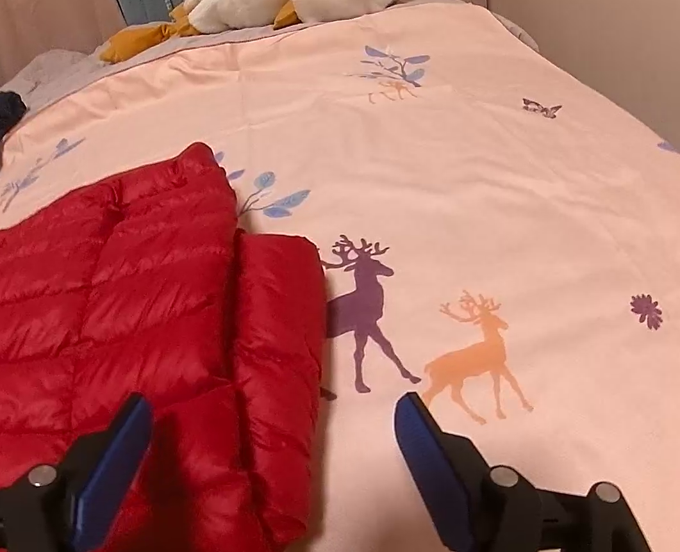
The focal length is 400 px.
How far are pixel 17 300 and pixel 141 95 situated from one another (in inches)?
22.60

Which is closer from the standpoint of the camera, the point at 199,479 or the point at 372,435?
the point at 199,479

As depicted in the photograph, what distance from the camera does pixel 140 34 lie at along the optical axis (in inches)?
30.82

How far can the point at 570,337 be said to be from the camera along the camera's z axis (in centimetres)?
18.5

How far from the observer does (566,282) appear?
0.211 metres

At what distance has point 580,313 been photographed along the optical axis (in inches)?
7.67

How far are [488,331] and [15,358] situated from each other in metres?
0.230

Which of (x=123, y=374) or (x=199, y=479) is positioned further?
(x=123, y=374)

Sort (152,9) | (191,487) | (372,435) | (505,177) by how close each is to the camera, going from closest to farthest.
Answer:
(191,487) → (372,435) → (505,177) → (152,9)

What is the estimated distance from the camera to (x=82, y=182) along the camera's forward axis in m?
0.408

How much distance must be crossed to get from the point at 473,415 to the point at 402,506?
5.2cm

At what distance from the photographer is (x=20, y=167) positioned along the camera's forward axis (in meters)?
0.532

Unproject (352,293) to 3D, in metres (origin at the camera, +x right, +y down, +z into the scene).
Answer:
(0.007, 0.010, 0.223)

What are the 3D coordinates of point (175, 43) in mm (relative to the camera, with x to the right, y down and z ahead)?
(-308, -477, 644)

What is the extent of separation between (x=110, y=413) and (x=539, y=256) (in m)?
0.245

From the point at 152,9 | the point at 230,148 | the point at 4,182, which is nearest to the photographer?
the point at 230,148

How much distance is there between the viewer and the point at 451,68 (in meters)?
0.489

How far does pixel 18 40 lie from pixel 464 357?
1704 mm

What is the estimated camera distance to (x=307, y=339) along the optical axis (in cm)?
16.3

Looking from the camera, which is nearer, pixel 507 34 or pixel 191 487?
pixel 191 487

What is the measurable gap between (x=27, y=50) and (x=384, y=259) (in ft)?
5.295

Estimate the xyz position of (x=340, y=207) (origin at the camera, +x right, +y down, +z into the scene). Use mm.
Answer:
(1, -50, 285)

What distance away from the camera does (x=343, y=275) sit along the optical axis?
234 mm
